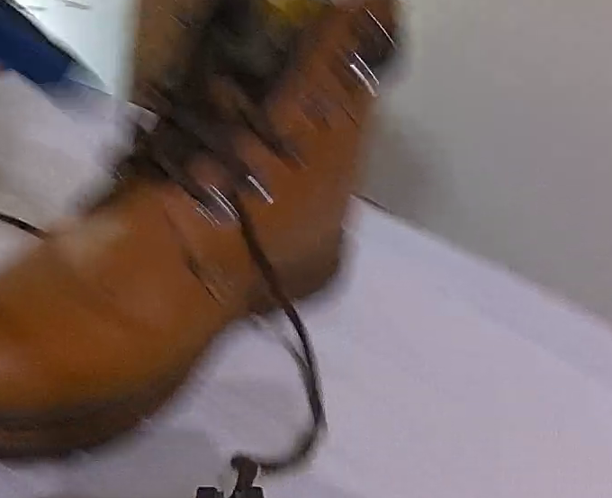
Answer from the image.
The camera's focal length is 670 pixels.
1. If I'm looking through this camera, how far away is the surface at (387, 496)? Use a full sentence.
Measured from the camera, the surface at (387, 496) is 0.29 m away.
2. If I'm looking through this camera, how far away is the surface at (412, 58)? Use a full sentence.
Measured from the camera, the surface at (412, 58) is 1.75 m away.
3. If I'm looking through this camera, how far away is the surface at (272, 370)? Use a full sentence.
Measured from the camera, the surface at (272, 370) is 0.35 m away.
